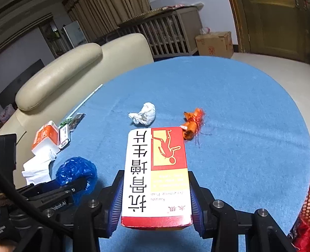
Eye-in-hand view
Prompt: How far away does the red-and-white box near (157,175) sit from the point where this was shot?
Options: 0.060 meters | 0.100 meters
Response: 0.100 meters

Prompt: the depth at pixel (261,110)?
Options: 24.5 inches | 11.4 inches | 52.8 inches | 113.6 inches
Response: 11.4 inches

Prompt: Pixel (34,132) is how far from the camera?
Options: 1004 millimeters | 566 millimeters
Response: 566 millimeters

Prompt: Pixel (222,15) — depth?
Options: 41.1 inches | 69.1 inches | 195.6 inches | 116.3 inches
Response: 69.1 inches

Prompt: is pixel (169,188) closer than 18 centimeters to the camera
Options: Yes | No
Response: Yes

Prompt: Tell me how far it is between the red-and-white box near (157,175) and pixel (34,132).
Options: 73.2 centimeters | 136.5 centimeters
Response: 73.2 centimeters

